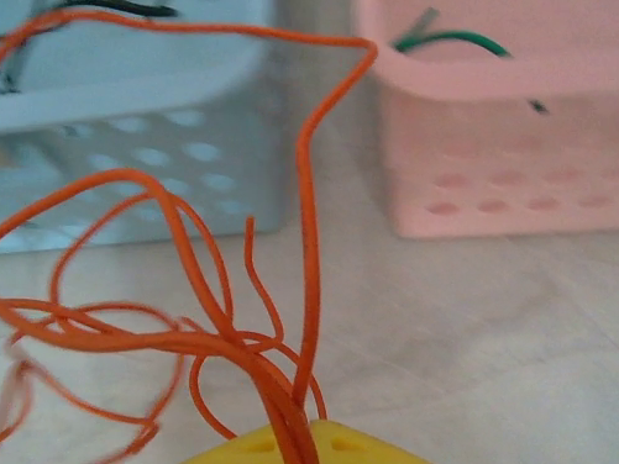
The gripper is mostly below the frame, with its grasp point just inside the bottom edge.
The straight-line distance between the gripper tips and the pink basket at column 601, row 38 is 20.4 cm.
